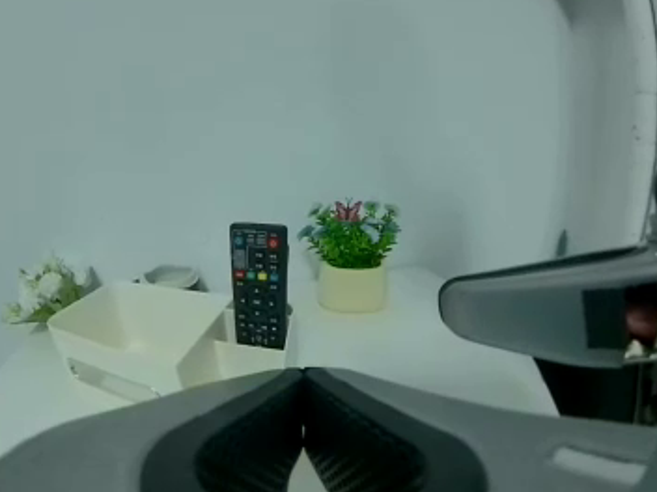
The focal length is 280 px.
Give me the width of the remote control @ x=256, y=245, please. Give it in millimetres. 47 mm.
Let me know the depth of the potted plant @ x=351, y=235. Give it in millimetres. 449 mm.
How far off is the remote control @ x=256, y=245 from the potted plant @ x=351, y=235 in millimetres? 245 mm.
